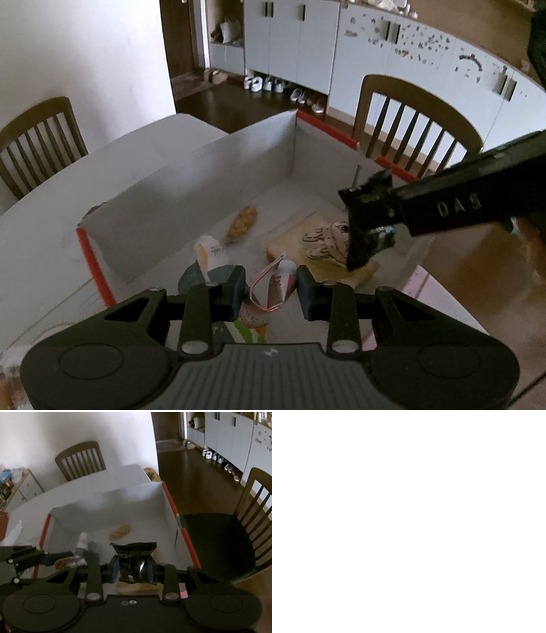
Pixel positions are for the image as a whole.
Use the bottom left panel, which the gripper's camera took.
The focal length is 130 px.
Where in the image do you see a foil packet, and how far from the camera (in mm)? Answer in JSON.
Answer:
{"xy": [134, 556], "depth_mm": 130}

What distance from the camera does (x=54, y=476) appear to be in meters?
1.140

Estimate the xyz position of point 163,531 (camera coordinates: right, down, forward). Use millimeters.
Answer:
(64, 22, 310)

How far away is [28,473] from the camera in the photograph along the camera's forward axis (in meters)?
0.944

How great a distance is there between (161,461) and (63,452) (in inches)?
60.91

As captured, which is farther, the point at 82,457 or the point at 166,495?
the point at 82,457

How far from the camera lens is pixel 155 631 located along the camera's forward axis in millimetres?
35

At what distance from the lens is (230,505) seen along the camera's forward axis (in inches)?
49.40

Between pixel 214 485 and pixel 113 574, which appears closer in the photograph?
pixel 113 574

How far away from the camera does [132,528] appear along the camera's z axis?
33.1 centimetres

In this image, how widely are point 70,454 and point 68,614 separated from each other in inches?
50.53

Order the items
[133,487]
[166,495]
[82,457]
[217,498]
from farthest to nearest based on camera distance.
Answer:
[217,498]
[82,457]
[133,487]
[166,495]

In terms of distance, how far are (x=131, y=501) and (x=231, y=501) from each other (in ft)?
5.040

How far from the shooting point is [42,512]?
0.471 m

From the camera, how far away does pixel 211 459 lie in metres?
1.883

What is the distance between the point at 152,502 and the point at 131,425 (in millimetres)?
1045

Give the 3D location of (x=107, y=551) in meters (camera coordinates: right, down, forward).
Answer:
(-0.066, 0.068, 0.304)

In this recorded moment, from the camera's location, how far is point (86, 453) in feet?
3.357
